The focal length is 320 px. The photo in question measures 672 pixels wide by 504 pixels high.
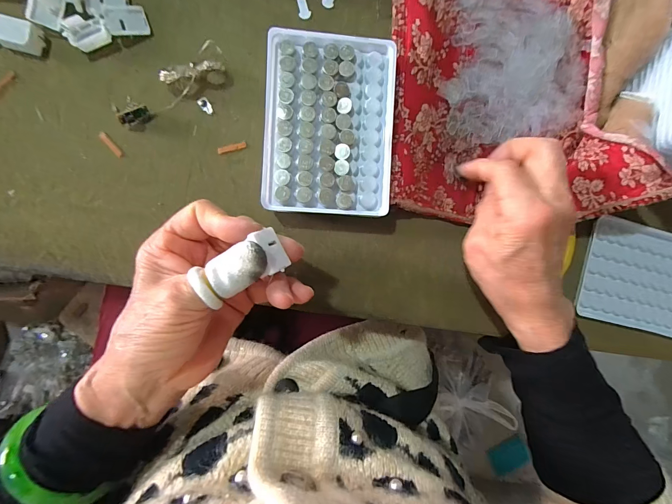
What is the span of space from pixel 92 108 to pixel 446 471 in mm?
378

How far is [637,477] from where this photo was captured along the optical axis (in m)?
0.224

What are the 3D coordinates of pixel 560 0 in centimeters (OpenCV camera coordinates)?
(18.6, -20.9, 26.3)

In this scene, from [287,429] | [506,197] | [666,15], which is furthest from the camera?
[666,15]

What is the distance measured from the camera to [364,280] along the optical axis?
0.268m

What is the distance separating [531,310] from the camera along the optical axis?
0.220 meters

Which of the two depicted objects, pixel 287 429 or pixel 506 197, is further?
pixel 506 197

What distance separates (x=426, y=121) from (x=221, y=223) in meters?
0.181

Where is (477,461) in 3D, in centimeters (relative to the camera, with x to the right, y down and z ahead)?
(38.7, 57.2, 86.6)

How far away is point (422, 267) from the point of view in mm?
273

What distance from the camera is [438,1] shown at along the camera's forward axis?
0.854 feet

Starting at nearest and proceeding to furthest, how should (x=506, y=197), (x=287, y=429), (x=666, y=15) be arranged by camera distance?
(x=287, y=429) → (x=506, y=197) → (x=666, y=15)

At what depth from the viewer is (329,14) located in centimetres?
25.9

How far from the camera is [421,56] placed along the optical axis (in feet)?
0.828

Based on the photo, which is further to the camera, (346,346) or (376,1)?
(346,346)

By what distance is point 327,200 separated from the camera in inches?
9.20

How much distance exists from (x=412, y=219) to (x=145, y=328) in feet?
0.682

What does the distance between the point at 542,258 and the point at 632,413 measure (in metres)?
1.441

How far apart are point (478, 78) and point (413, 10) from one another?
7.6cm

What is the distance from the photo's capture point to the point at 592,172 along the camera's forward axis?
10.25 inches

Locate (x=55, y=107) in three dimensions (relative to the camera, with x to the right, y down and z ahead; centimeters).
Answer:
(-20.8, -10.8, 23.5)

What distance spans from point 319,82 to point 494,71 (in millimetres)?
150

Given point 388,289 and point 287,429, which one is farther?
point 388,289
